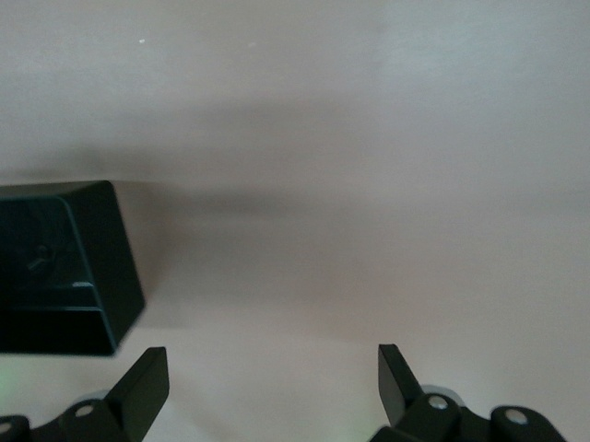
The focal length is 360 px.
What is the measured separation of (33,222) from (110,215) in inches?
5.93

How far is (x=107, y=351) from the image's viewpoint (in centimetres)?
48.7

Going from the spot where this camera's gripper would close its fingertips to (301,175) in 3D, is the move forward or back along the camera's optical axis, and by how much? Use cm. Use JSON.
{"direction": "forward", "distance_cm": 30.5}

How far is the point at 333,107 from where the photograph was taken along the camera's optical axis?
432mm

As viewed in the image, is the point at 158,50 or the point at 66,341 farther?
the point at 66,341

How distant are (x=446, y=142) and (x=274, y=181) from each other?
0.220m

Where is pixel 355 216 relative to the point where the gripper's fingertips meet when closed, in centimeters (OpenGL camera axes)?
(8.8, 6.7, -31.5)

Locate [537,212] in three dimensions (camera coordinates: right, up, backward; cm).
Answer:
(30.0, 1.3, -44.1)

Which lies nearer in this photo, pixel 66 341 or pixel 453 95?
pixel 453 95

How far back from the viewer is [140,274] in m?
0.565

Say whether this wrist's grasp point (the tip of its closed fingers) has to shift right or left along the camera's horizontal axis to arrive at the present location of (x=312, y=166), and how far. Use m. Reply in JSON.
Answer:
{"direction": "right", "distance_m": 0.030}

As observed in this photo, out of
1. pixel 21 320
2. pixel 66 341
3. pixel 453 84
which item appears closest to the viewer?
pixel 453 84

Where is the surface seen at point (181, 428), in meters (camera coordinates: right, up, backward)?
(-0.227, -0.403, -0.690)

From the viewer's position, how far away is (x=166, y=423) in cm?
69.1

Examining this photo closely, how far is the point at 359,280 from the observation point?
1.683 ft

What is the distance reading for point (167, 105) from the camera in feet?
1.508

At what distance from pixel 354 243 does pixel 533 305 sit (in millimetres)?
261

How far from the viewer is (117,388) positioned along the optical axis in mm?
116

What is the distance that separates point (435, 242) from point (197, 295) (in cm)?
36.5

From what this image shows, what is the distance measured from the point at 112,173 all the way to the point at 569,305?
65.9cm

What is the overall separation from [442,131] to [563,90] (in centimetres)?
13.1

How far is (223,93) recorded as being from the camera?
1.456ft

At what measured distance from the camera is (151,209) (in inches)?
20.41

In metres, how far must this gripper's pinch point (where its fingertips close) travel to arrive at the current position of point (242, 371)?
0.496

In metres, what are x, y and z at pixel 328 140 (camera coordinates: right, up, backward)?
(0.039, 0.103, -0.447)

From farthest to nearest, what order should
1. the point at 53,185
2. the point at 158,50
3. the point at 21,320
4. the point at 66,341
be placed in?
the point at 21,320 → the point at 66,341 → the point at 53,185 → the point at 158,50
